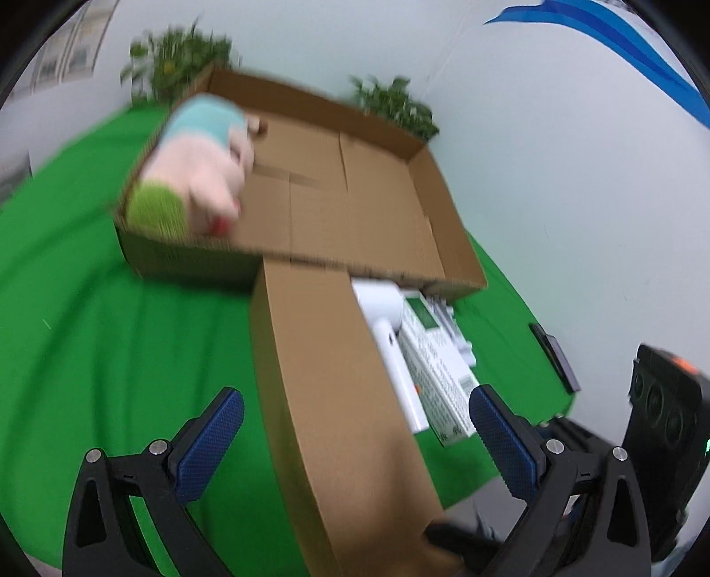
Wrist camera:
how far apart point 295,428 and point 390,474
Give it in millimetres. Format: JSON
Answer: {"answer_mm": 61}
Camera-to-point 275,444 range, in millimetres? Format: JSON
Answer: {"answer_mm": 146}
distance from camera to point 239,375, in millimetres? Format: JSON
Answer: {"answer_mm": 180}
